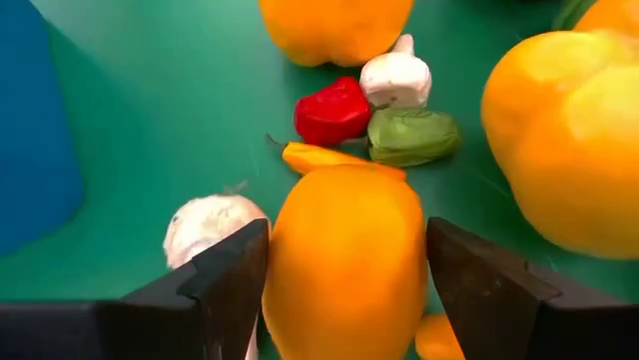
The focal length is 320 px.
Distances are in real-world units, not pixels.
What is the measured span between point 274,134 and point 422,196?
0.081 m

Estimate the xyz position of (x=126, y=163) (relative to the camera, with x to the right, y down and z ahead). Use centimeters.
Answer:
(-10.4, -0.8, 17.5)

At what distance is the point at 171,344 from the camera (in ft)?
0.163

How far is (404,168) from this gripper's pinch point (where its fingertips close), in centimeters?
6.1

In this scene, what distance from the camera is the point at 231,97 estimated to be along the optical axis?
183 millimetres

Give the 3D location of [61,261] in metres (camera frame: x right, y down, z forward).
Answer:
(-0.127, 0.041, 0.159)

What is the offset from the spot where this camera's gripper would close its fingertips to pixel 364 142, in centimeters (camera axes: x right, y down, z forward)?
(1.2, -3.5, 4.4)

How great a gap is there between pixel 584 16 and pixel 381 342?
117mm

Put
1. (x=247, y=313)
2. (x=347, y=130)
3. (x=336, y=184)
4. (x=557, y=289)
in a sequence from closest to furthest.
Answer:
(x=557, y=289) → (x=247, y=313) → (x=336, y=184) → (x=347, y=130)

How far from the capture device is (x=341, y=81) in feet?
0.493

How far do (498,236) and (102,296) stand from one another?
18.4cm

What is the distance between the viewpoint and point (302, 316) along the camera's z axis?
0.308 feet

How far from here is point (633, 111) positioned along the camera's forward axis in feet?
0.259

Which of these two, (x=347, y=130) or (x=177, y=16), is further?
(x=177, y=16)

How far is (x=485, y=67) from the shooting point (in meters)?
0.171

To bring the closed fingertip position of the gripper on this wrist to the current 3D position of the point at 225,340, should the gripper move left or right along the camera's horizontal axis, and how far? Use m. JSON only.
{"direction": "left", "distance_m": 0.030}

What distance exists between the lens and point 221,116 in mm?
180

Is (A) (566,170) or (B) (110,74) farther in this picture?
(B) (110,74)

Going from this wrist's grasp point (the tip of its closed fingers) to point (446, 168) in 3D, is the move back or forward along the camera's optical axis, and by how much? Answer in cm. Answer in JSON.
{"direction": "forward", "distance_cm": 4.5}

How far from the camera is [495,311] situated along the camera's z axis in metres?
0.076

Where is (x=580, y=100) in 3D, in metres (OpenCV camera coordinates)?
(0.068, -0.020, 0.083)

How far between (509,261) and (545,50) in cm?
6.2

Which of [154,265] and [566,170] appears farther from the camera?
[154,265]

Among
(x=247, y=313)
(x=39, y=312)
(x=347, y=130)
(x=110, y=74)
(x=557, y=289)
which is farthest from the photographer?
(x=110, y=74)

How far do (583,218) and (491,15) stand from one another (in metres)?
0.144

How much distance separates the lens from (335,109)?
5.65 inches

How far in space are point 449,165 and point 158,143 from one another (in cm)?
15.4
